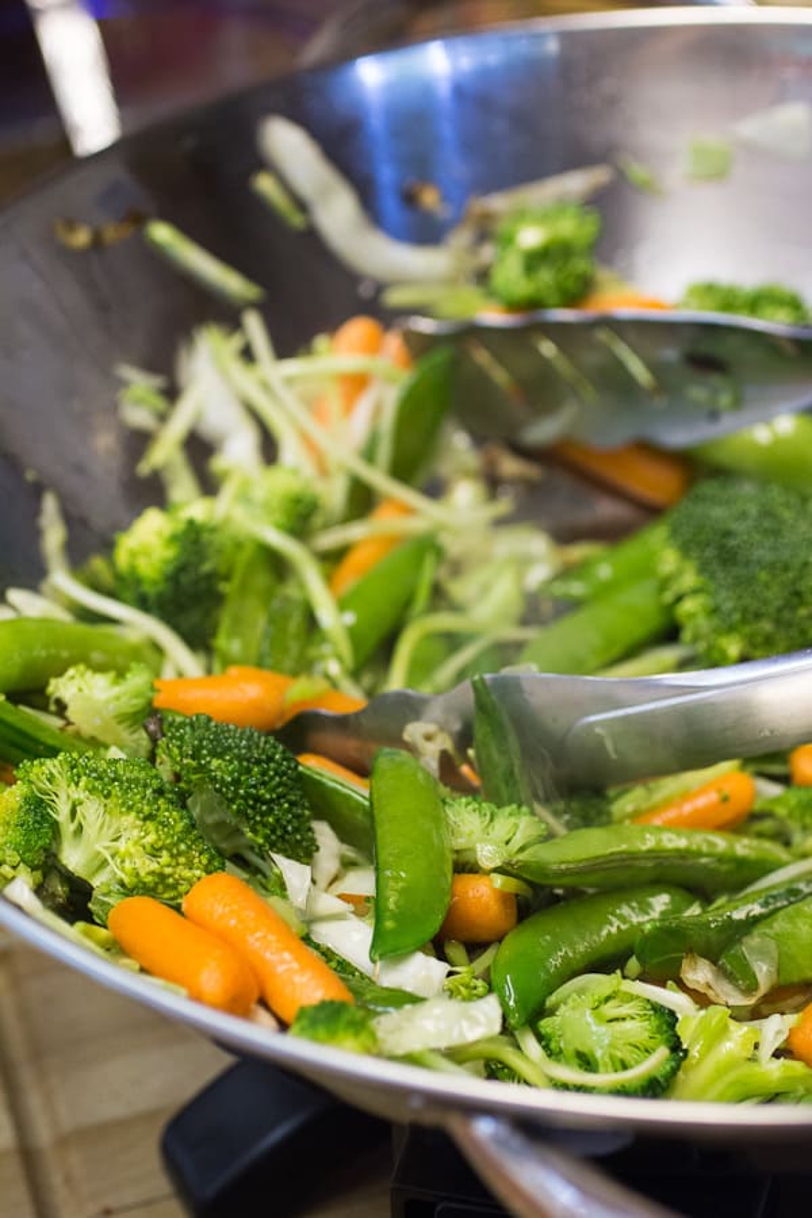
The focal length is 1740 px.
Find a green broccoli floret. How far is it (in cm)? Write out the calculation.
Pixel: (114, 826)
Opposite edges: (19, 766), (200, 877)
Apparent size = sqrt((200 - 19)^2 + (877 - 766)^2) = 212 px
Real size: about 5.0 cm
Depth = focal length * real size / apparent size = 1740 * 5.0 / 212 = 41.0 cm
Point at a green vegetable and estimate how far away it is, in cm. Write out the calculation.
Pixel: (646, 860)
Opposite edges: (502, 865), (789, 857)
Apparent size = sqrt((789 - 502)^2 + (865 - 857)^2) = 287 px
Real size: about 7.2 cm
Depth = focal length * real size / apparent size = 1740 * 7.2 / 287 = 43.7 cm
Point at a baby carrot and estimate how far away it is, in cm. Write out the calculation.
Pixel: (263, 945)
Opposite edges: (198, 881), (351, 1002)
Apparent size = sqrt((351 - 198)^2 + (1002 - 881)^2) = 195 px
Real size: about 4.4 cm
Depth = focal length * real size / apparent size = 1740 * 4.4 / 195 = 39.3 cm
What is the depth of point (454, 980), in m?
0.405
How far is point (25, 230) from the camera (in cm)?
56.1
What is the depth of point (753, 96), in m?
0.652
